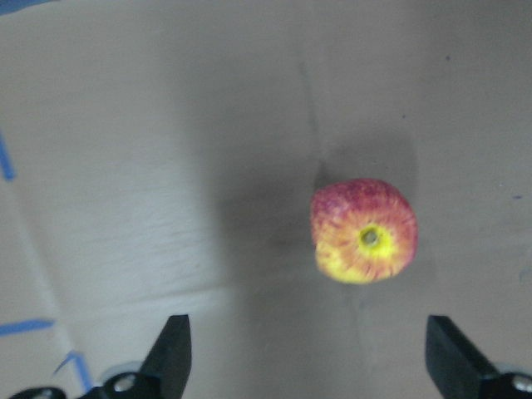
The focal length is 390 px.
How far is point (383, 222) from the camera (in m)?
0.210
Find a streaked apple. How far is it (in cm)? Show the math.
Position in the image: (362, 220)
Endpoints: (312, 239), (416, 221)
Size in pixels = sqrt((416 - 312)^2 + (239 - 221)^2) = 106 px
True size ≈ 5.8 cm
Distance from the camera = focal length * true size / size in pixels = 390 * 5.8 / 106 = 21.3 cm
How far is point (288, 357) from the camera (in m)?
0.248
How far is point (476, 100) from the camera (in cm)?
21.5
